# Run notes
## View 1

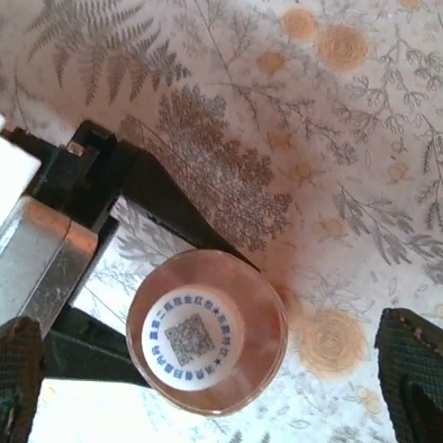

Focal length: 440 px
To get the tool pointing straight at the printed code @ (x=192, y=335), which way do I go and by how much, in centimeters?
0.5 to the left and 2.4 down
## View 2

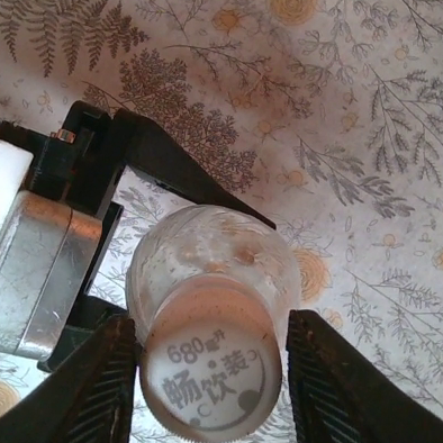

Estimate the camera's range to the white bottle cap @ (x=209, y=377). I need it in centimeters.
9.3
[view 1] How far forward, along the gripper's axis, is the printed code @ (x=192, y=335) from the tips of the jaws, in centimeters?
2.3
